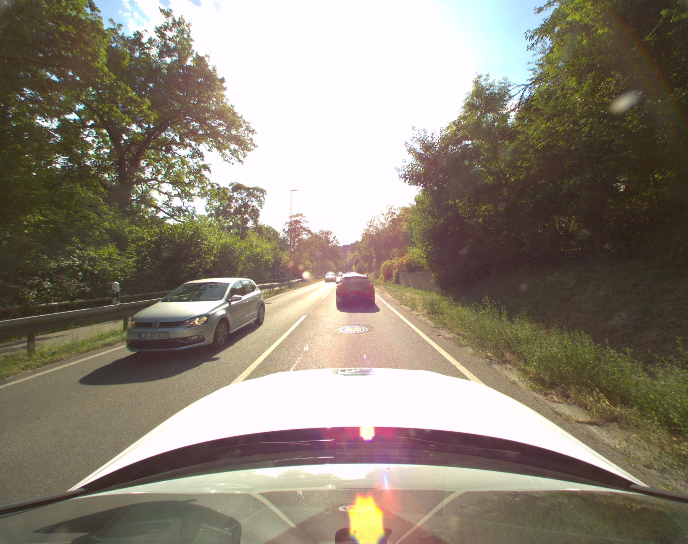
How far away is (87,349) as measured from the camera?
5378 mm

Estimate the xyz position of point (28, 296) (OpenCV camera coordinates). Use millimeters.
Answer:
(-8840, 712, 7103)

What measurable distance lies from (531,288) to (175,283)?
16373 millimetres

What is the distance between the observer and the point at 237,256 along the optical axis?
20858 mm

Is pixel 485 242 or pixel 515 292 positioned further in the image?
pixel 485 242

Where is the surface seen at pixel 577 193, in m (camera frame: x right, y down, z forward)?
(6.68, -2.21, 7.52)

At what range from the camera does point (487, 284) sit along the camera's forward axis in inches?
380

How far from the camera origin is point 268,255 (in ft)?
101

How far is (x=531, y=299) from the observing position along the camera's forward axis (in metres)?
7.00

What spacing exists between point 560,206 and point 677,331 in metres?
5.62

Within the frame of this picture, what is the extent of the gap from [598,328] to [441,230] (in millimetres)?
7546

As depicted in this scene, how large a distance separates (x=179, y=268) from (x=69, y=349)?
9.21 metres

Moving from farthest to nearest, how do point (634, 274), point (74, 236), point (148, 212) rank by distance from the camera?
point (148, 212) > point (74, 236) > point (634, 274)

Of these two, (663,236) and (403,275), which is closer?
(663,236)

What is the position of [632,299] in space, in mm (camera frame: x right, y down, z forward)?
(5419, 549, 4910)

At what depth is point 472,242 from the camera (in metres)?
10.9

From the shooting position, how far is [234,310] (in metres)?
7.09

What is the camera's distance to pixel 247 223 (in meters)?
38.2

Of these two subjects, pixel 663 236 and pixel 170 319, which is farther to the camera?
pixel 170 319

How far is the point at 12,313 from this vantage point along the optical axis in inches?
279

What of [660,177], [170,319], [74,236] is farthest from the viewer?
[74,236]

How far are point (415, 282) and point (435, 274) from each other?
7202 millimetres

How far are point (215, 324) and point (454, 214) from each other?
10.4 metres
